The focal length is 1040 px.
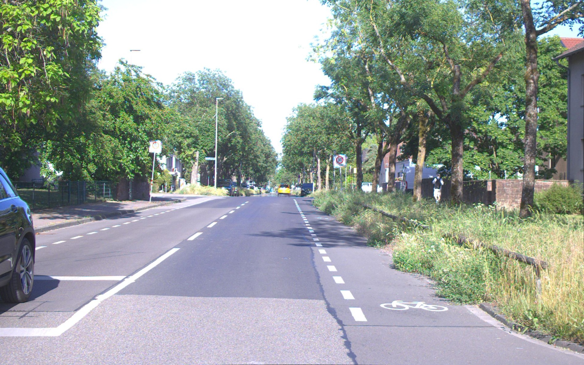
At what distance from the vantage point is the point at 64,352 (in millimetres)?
8400

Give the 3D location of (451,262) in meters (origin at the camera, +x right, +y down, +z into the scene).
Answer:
(2.28, 1.17, 14.70)

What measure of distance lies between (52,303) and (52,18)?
21257mm

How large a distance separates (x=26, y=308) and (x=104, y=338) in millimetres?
2157

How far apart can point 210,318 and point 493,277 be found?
3.74 m

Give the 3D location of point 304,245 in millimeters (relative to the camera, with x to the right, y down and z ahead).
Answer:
(316, 1399, 22096)

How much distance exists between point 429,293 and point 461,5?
24753mm

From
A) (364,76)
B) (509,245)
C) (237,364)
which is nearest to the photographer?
(237,364)

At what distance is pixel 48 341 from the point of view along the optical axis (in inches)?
354

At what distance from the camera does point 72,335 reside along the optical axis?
9.32m

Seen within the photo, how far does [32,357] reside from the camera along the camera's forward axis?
8249 mm

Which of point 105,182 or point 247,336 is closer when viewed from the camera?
point 247,336

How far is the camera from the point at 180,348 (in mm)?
8688

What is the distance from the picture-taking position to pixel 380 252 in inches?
818

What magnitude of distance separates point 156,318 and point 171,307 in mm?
887

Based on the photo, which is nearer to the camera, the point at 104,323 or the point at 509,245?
the point at 104,323

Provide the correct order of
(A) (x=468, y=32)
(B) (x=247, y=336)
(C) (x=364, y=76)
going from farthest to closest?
(C) (x=364, y=76)
(A) (x=468, y=32)
(B) (x=247, y=336)

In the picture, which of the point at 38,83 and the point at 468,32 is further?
the point at 468,32

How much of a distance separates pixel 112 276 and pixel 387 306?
14.4ft

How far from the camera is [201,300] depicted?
38.7 ft

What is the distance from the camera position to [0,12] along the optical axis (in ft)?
93.6

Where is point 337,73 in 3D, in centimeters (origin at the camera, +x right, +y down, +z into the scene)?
(258, -571, 5710)

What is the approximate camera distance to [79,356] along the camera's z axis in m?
8.28
